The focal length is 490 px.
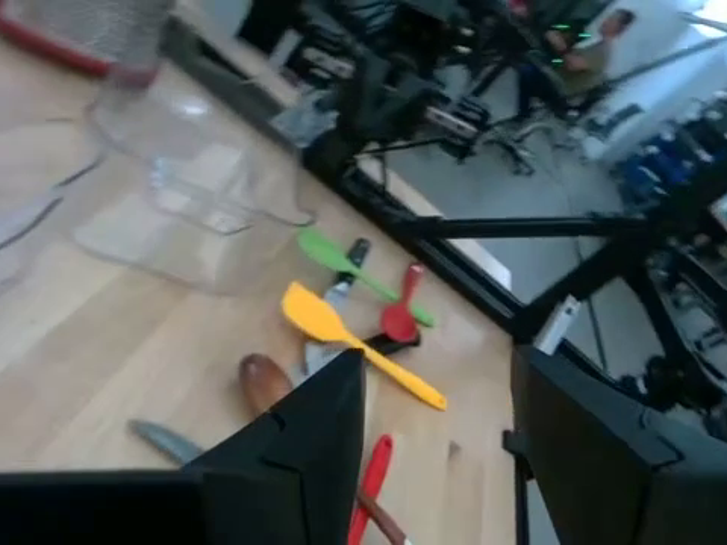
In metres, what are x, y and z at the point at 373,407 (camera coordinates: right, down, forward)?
(0.010, 0.124, 0.447)

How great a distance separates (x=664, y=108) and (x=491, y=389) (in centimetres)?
472.6

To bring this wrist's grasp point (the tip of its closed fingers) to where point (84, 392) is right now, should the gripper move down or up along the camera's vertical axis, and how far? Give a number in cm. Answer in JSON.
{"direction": "down", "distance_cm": 5.4}

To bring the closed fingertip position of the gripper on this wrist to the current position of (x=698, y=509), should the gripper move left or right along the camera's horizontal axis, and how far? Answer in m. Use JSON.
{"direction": "right", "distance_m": 0.019}

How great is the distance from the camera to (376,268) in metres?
0.599

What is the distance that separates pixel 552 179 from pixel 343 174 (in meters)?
4.241

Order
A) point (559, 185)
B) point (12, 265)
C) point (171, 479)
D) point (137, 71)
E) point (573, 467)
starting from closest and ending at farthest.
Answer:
point (171, 479), point (573, 467), point (12, 265), point (137, 71), point (559, 185)

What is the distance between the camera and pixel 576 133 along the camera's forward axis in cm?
458.4

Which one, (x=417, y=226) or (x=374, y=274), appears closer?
(x=374, y=274)

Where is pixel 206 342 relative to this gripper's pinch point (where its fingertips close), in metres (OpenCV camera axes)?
(-0.137, 0.035, 0.277)

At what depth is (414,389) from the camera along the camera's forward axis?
1.598ft

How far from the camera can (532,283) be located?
27.93 inches

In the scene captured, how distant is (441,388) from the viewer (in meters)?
0.528

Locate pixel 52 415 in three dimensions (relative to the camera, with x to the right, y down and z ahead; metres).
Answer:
(-0.180, 0.083, 0.291)

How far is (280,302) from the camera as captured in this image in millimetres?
462

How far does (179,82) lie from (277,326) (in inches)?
13.45

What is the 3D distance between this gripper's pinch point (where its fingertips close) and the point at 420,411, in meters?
0.396

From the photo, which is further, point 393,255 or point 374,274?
point 393,255

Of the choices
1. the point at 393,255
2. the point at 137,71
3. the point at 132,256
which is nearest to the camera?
the point at 132,256

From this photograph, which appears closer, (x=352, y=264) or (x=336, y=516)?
(x=336, y=516)

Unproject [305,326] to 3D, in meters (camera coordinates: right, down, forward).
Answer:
(-0.051, 0.048, 0.436)

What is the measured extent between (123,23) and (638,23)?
4801 millimetres

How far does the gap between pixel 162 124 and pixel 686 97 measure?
491.5 centimetres

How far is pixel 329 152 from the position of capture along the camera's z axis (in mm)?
637

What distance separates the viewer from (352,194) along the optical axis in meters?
0.646

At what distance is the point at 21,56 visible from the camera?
463 mm

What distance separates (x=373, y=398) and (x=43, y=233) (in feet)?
0.970
